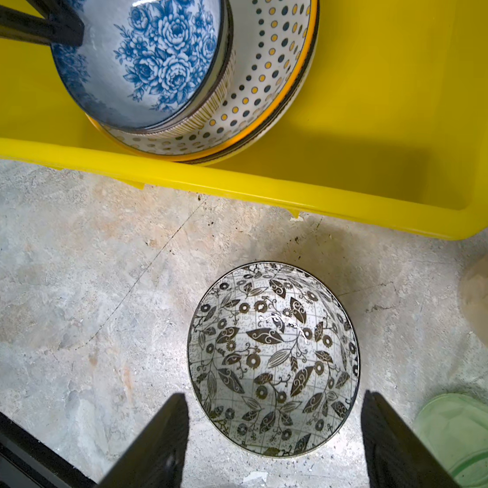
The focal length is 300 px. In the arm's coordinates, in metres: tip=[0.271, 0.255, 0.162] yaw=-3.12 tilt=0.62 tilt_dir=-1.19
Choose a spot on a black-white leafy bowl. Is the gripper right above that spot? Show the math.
Black-white leafy bowl: pixel (272, 334)
Spot straight below the gripper: (315, 329)
Error right in the picture ≈ -0.037 m
Error up in the picture ≈ -0.006 m
Picture right, in the arm's axes = (cos(yaw), sin(yaw)) = (cos(-3.12), sin(-3.12)) = (-1.000, -0.022)
Picture up, in the arm's axes = (-sin(yaw), cos(yaw)) = (0.022, -1.000)
Move = error right × picture right + error up × picture up = -0.037 × (-1.000, -0.022) + (-0.006) × (0.022, -1.000) = (0.037, 0.007) m
Target = tip + move = (0.271, 0.255) + (0.037, 0.007) = (0.308, 0.262) m
Distance to move = √(0.037² + 0.007²) = 0.038 m
Lined up (within 0.02 m)? 0.038 ≥ 0.02, so no
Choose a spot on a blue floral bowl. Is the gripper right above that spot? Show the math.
Blue floral bowl: pixel (145, 75)
Spot straight below the gripper: (315, 329)
Error right in the picture ≈ -0.108 m
Error up in the picture ≈ 0.171 m
Picture right, in the arm's axes = (cos(yaw), sin(yaw)) = (cos(-3.12), sin(-3.12)) = (-1.000, -0.022)
Picture up, in the arm's axes = (-sin(yaw), cos(yaw)) = (0.022, -1.000)
Move = error right × picture right + error up × picture up = -0.108 × (-1.000, -0.022) + 0.171 × (0.022, -1.000) = (0.112, -0.169) m
Target = tip + move = (0.271, 0.255) + (0.112, -0.169) = (0.383, 0.086) m
Distance to move = √(0.112² + (-0.169)²) = 0.203 m
Lined up (within 0.02 m)? 0.203 ≥ 0.02, so no
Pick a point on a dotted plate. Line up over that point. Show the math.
Dotted plate: pixel (275, 5)
Spot straight below the gripper: (315, 329)
Error right in the picture ≈ -0.024 m
Error up in the picture ≈ 0.238 m
Picture right, in the arm's axes = (cos(yaw), sin(yaw)) = (cos(-3.12), sin(-3.12)) = (-1.000, -0.022)
Picture up, in the arm's axes = (-sin(yaw), cos(yaw)) = (0.022, -1.000)
Move = error right × picture right + error up × picture up = -0.024 × (-1.000, -0.022) + 0.238 × (0.022, -1.000) = (0.029, -0.237) m
Target = tip + move = (0.271, 0.255) + (0.029, -0.237) = (0.300, 0.018) m
Distance to move = √(0.029² + (-0.237)²) = 0.239 m
Lined up before moving (within 0.02 m)? 0.239 ≥ 0.02, so no
